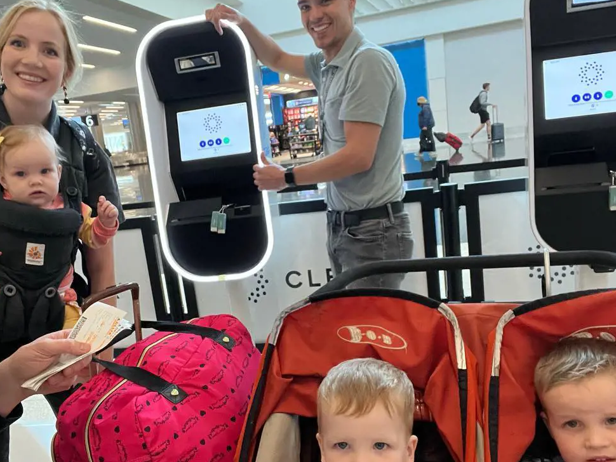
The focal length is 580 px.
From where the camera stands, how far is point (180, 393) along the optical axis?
4.48ft

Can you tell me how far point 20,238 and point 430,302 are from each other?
3.61 ft

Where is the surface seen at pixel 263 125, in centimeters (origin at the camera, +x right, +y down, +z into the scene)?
(-21, -50, 281)

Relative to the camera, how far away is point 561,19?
2.40 meters

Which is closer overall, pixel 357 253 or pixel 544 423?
pixel 544 423

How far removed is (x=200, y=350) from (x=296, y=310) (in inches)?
11.6

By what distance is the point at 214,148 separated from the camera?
9.08 ft

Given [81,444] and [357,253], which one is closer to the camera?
[81,444]

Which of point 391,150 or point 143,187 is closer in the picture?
point 391,150

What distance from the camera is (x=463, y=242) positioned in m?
3.47

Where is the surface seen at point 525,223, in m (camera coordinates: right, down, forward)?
(1.13, -0.03, 3.15)

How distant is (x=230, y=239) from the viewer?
279cm

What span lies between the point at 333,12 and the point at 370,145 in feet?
1.74

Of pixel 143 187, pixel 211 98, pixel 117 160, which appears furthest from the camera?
pixel 117 160

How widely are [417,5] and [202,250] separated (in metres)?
11.8

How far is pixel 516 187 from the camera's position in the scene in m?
3.09

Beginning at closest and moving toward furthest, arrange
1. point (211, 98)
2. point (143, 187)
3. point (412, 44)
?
point (211, 98)
point (143, 187)
point (412, 44)

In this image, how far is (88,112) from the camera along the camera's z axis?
18606 mm

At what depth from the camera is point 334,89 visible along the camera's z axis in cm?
226

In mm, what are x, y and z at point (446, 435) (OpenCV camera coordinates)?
(320, 474, 1354)

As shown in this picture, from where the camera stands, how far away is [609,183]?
7.79 feet

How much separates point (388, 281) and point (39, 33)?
147cm

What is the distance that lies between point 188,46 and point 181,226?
2.68 ft
